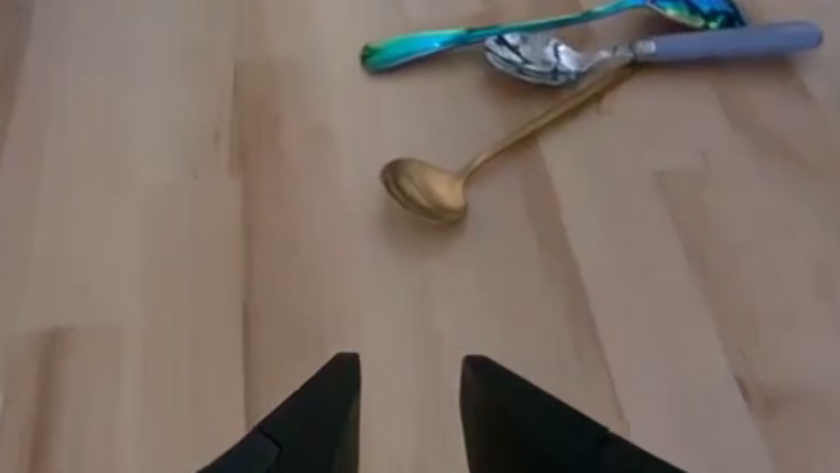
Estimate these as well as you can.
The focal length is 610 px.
Q: Suppose a detector swapped the horizontal pixel positions of the lilac handle at pixel (726, 40) and the teal handle at pixel (415, 47), with x growing rightward. Would the x-value it gives the lilac handle at pixel (726, 40) be too small or too large?
A: too small
Q: If the lilac handle at pixel (726, 40) tows the teal handle at pixel (415, 47) behind it, which way is the pair heading in the image, left or right?
A: right
